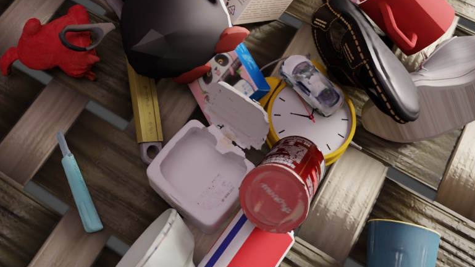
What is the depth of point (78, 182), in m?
0.69
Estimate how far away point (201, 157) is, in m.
0.60
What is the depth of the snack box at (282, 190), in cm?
61.6
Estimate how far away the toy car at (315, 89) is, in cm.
68.7
